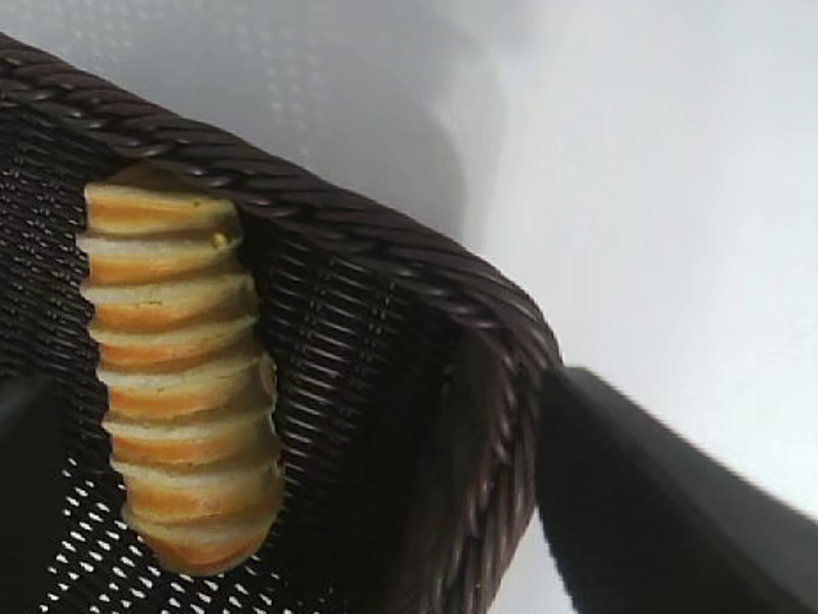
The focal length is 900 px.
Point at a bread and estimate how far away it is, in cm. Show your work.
Pixel: (184, 371)
Opposite edges: (103, 382), (266, 355)
Size in pixels = sqrt((266 - 103)**2 + (382 - 355)**2) = 165 px
Physical size ~ 5.5 cm
Depth = focal length * physical size / size in pixels = 900 * 5.5 / 165 = 30.0 cm
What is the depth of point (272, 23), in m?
0.338
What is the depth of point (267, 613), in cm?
32.1
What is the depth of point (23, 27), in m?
0.369
